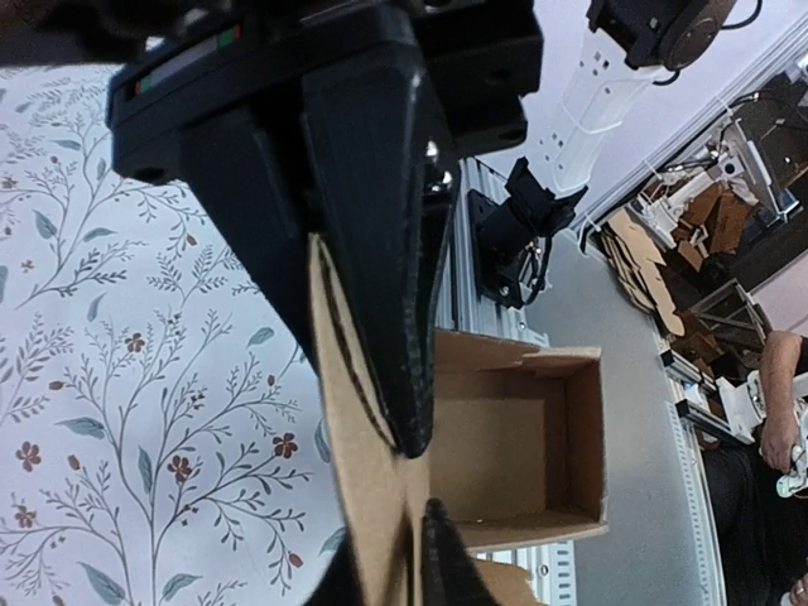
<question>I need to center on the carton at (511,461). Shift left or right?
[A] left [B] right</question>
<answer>[B]</answer>
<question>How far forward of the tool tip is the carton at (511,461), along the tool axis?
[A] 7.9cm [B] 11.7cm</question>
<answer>[B]</answer>
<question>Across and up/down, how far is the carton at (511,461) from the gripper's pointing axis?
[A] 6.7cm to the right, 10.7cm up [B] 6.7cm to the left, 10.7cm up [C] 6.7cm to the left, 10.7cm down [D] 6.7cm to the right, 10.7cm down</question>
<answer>[D]</answer>
